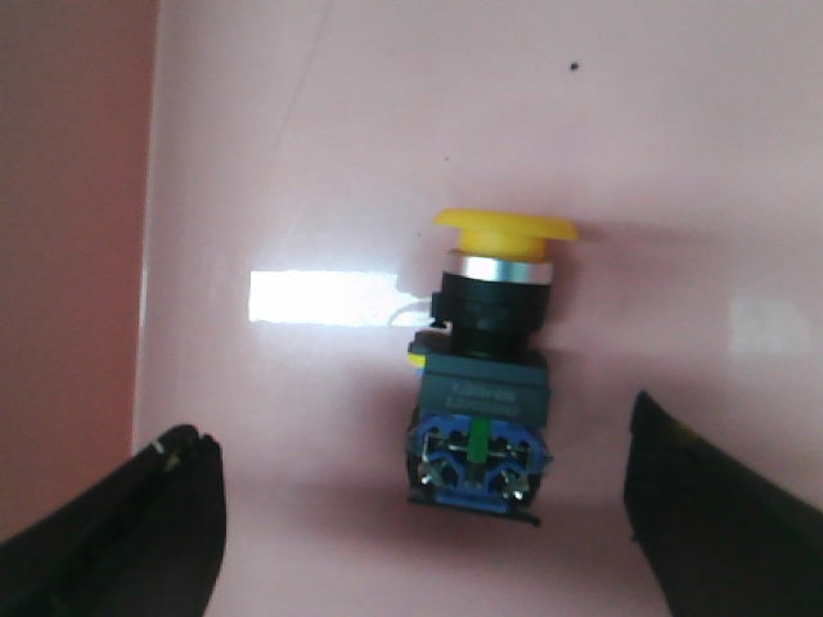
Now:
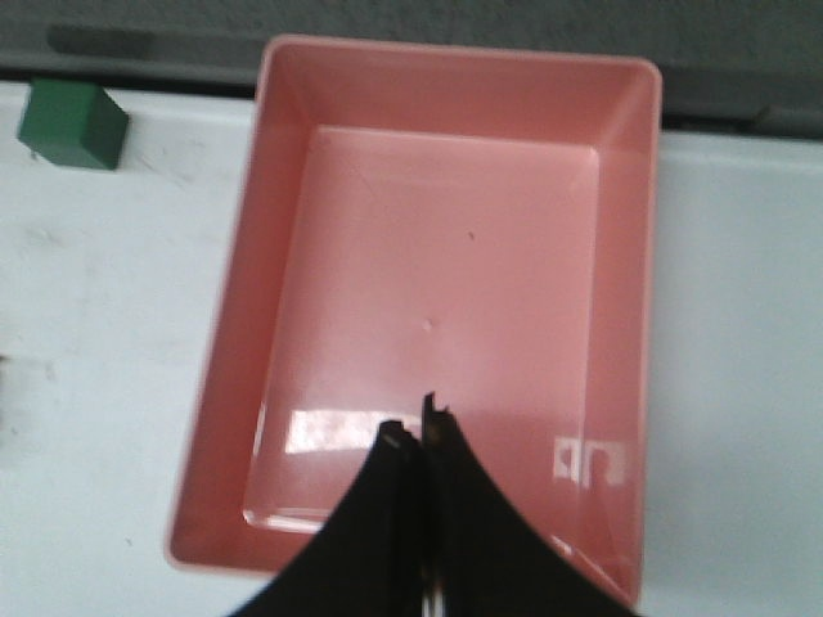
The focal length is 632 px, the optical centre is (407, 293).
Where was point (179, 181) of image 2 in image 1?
out of view
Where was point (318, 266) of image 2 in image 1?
[210, 175]
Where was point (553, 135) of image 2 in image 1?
out of view
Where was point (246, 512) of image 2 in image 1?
out of view
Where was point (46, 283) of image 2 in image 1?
out of view
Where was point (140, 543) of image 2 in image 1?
out of view
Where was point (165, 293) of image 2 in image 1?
out of view
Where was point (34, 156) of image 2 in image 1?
out of view
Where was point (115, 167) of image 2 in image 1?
out of view
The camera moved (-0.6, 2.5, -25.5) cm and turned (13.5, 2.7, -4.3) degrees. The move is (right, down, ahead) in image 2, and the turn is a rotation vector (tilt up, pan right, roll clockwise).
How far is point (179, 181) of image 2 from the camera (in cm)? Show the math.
In image 1: out of view, so can't triangulate
Depth ≈ 48.0 cm
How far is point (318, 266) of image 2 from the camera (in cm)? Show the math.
In image 1: (210, 175)
Lens distortion: small
Without the rotation = (210, 175) rotated by (-13.5, -2.7, 4.3) degrees = (185, 309)
Disparity in x = 185 - 318 = -133 px
Pixels from centre = 185 - 407 = -222 px
Depth = (focal length · move right - pixels from centre · move ahead) / disparity = (632 · (-0.6) - (-222) · (-25.5)) / (-133) = (-379.2 - 5661) / (-133) = -6040.2 / (-133) = 45.4 cm
